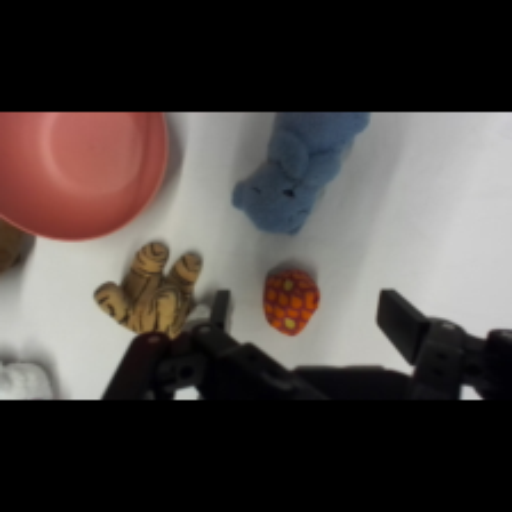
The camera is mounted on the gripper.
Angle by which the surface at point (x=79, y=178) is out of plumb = 88 deg
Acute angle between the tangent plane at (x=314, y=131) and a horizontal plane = 4 deg
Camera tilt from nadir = 13 deg
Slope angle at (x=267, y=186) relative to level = 39 deg
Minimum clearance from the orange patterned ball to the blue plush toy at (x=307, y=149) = 4.0 cm
